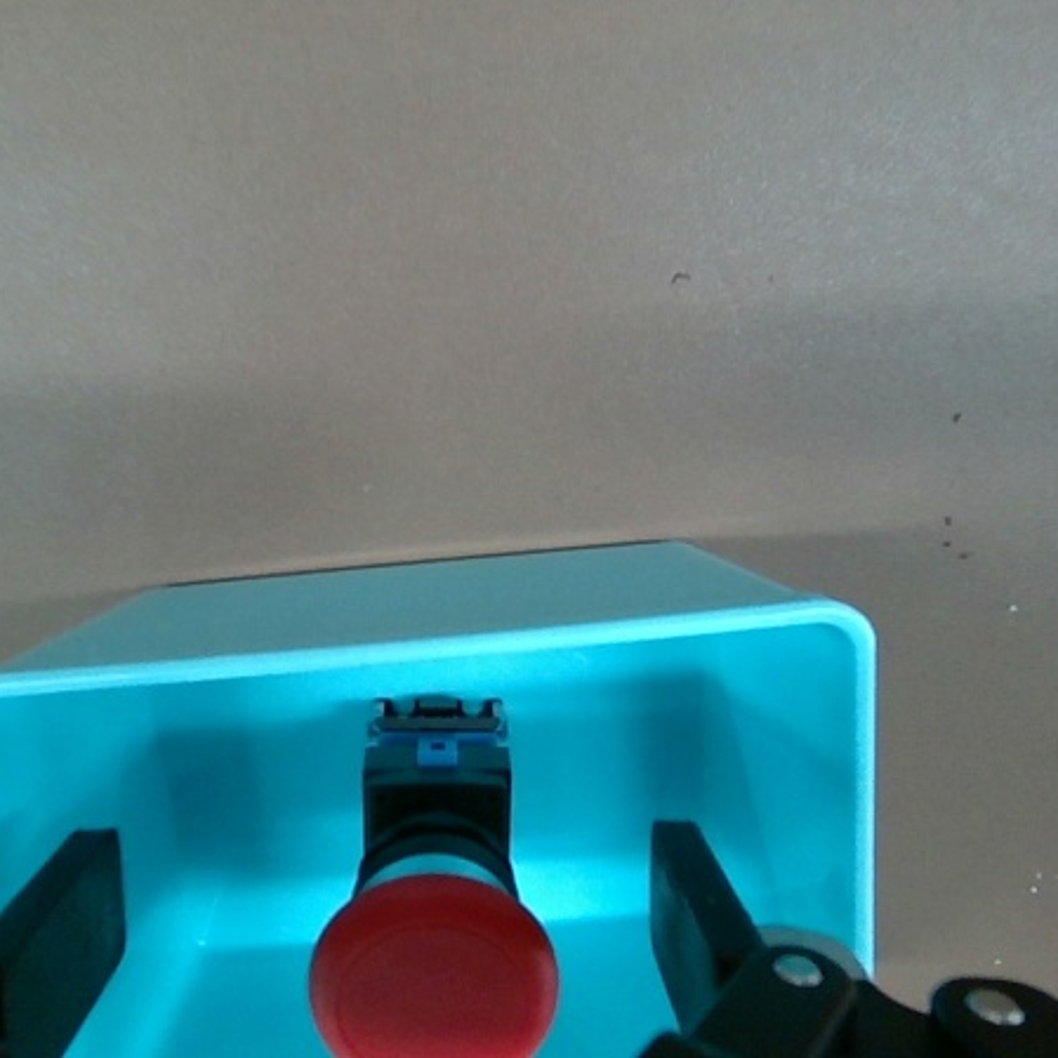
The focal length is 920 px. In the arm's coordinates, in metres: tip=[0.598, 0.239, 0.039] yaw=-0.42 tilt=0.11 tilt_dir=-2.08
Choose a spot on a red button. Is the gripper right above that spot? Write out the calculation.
Red button: pixel (432, 964)
Going straight down, the gripper lands at: (390, 848)
Gap right in the picture ≈ 0.009 m
Gap up in the picture ≈ 0.001 m
Picture right, in the arm's axes = (cos(yaw), sin(yaw)) = (cos(-0.42), sin(-0.42)) = (0.913, -0.408)
Picture up, in the arm's axes = (-sin(yaw), cos(yaw)) = (0.408, 0.913)
Move = gap right × picture right + gap up × picture up = 0.009 × (0.913, -0.408) + 0.001 × (0.408, 0.913) = (0.009, -0.003) m
New position = tip + move = (0.598, 0.239) + (0.009, -0.003) = (0.607, 0.236) m
Length of the move = √(0.009² + (-0.003)²) = 0.009 m
Lined up (within 0.02 m)? 0.009 < 0.02, so yes
